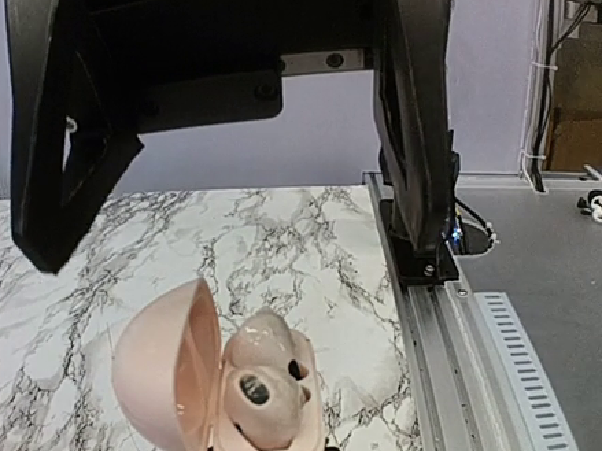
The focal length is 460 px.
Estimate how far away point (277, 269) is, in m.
0.521
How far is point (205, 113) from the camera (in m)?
0.150
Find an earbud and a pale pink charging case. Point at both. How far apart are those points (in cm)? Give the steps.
Earbud: pixel (263, 399), depth ≈ 7.6 cm
Pale pink charging case: pixel (169, 376), depth ≈ 7.2 cm
Gap in the image plane ≈ 1.6 cm
Depth gap = 7.6 - 7.2 = 0.4 cm
Total distance = sqrt(gap in the image plane^2 + depth gap^2) = sqrt(1.6^2 + 0.4^2) = 1.6 cm
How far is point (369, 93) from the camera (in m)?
0.687
